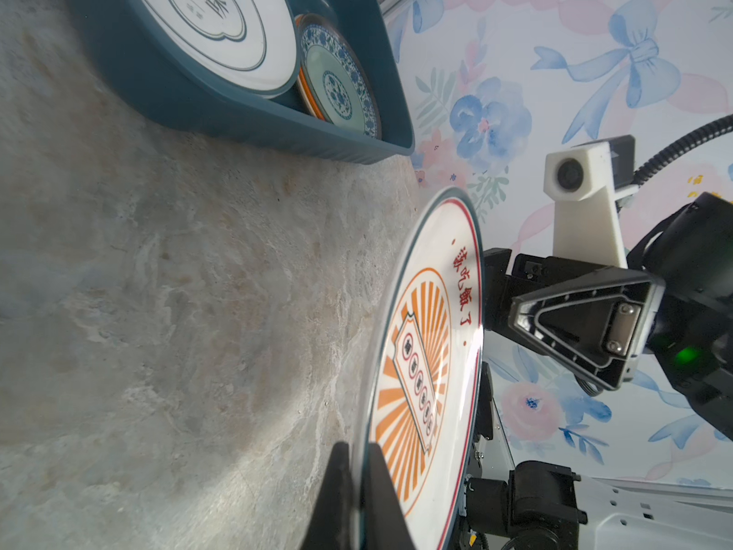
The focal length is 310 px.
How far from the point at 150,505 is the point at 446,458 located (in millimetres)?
166

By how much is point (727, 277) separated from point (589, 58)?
46.3cm

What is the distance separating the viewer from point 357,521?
0.211 ft

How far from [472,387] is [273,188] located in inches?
8.99

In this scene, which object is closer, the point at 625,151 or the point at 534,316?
the point at 534,316

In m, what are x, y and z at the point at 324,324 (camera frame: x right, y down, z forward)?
(-0.042, 0.046, 0.297)

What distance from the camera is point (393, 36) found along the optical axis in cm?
63.3

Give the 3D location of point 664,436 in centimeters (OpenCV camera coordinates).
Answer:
(56.8, 28.8, 58.8)

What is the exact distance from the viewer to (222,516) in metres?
0.183

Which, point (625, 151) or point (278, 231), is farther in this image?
point (278, 231)

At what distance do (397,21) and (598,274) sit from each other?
25.50 inches

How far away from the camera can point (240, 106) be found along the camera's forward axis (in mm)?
177

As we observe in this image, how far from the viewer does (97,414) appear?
5.77 inches

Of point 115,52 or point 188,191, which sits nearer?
point 115,52

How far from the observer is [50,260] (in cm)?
14.6

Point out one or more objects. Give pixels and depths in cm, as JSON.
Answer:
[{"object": "plastic bin", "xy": [214, 109], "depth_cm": 17.9}]

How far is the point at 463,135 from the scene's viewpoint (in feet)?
2.030

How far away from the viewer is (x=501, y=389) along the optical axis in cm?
70.9
